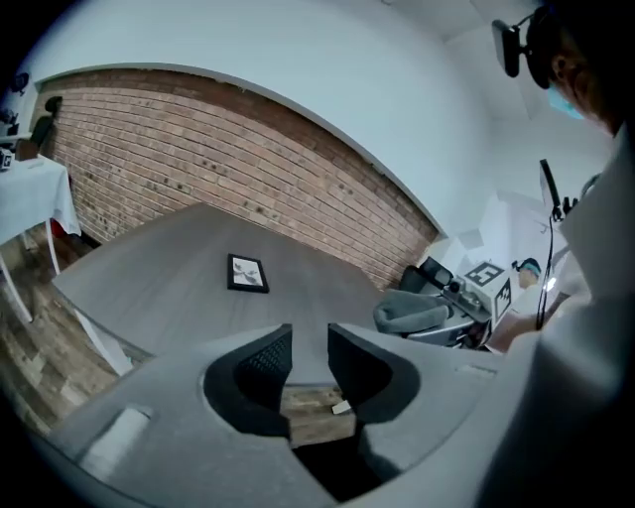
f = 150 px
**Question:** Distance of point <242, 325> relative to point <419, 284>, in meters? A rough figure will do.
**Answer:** 1.42 meters.

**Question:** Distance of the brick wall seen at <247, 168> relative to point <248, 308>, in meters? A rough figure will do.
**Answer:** 0.77 meters.

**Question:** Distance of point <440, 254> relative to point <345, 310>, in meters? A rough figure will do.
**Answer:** 1.33 meters.

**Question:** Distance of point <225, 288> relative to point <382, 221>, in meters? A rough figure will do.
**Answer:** 1.10 meters.

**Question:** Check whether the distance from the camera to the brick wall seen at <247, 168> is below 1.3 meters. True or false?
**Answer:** True.

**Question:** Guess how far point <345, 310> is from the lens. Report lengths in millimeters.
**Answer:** 526 millimeters.

